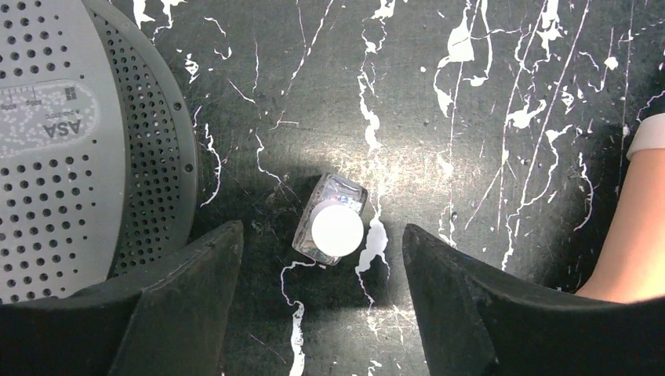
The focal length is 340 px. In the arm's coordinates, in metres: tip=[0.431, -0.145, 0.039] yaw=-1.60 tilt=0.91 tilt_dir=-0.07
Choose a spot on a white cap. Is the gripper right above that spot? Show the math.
White cap: at (338, 230)
Spot straight below the gripper: (320, 231)
Offset right in the picture ≈ 0.004 m
Offset up in the picture ≈ 0.005 m
Picture right, in the arm's axes = (cos(yaw), sin(yaw)) = (cos(-1.60), sin(-1.60)) = (-0.029, -1.000)
Picture up, in the arm's axes = (-sin(yaw), cos(yaw)) = (1.000, -0.029)
Move = offset right * picture right + offset up * picture up = 0.004 * (-0.029, -1.000) + 0.005 * (1.000, -0.029) = (0.005, -0.004) m
Goal = tip + move = (0.431, -0.145) + (0.005, -0.004) = (0.436, -0.149) m
Distance to move = sqrt(0.005^2 + (-0.004)^2) = 0.006 m
Lined up (within 0.02 m)? 0.006 < 0.02, so yes
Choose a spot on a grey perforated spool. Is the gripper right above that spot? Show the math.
Grey perforated spool: at (160, 207)
Spot straight below the gripper: (320, 231)
Offset right in the picture ≈ -0.076 m
Offset up in the picture ≈ 0.010 m
Picture right, in the arm's axes = (cos(yaw), sin(yaw)) = (cos(-1.60), sin(-1.60)) = (-0.029, -1.000)
Picture up, in the arm's axes = (-sin(yaw), cos(yaw)) = (1.000, -0.029)
Move = offset right * picture right + offset up * picture up = -0.076 * (-0.029, -1.000) + 0.010 * (1.000, -0.029) = (0.012, 0.076) m
Goal = tip + move = (0.431, -0.145) + (0.012, 0.076) = (0.443, -0.069) m
Distance to move = sqrt(0.012^2 + 0.076^2) = 0.077 m
Lined up (within 0.02 m)? 0.077 >= 0.02, so no
